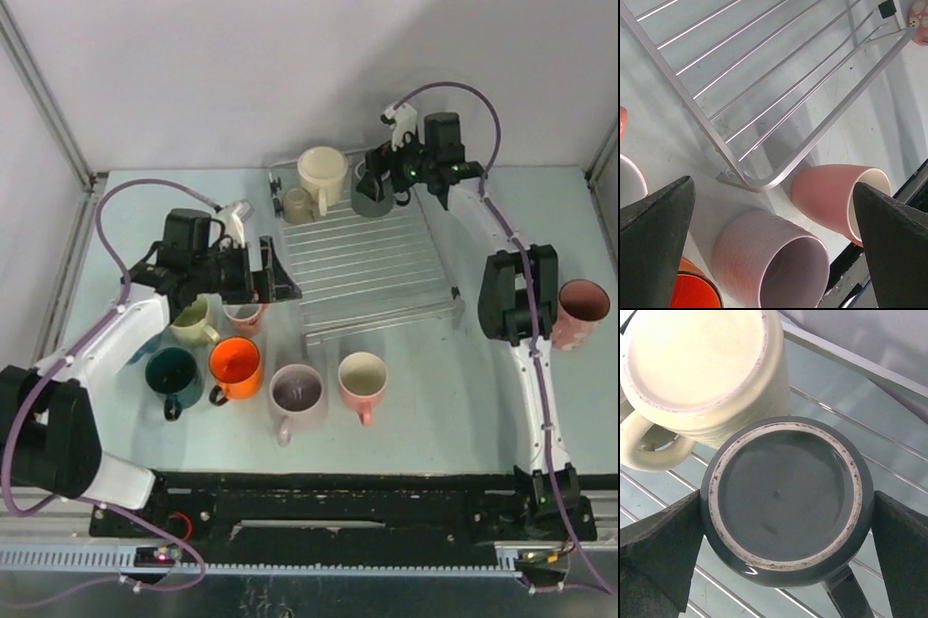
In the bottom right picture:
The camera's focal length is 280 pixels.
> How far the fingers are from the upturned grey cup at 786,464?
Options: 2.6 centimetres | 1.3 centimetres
2.6 centimetres
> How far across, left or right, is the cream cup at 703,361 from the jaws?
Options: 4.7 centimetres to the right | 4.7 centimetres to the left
4.7 centimetres to the left
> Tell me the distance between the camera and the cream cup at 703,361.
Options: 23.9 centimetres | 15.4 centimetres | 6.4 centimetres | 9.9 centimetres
15.4 centimetres
